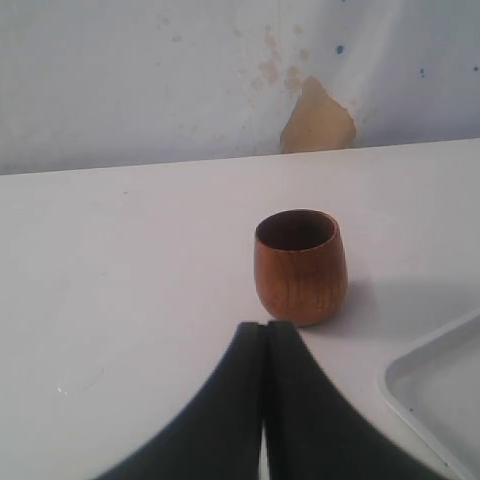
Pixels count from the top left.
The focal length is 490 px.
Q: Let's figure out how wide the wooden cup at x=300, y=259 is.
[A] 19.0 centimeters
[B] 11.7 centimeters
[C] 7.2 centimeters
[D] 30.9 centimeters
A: [C] 7.2 centimeters
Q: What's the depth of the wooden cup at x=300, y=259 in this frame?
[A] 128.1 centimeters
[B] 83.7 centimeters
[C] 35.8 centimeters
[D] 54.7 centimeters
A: [C] 35.8 centimeters
